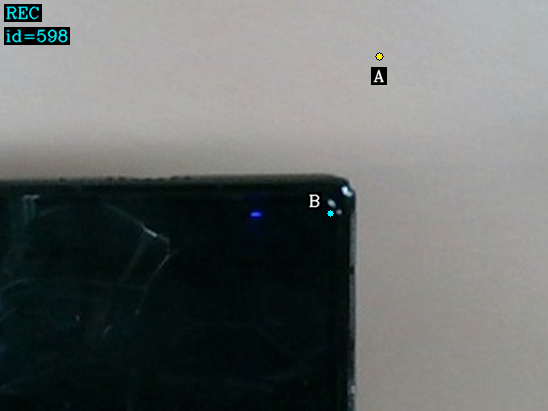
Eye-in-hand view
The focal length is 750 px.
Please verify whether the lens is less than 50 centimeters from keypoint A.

yes

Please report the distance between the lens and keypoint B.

I'd say 12.8 centimeters.

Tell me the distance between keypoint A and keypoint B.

They're about 10.9 centimeters apart.

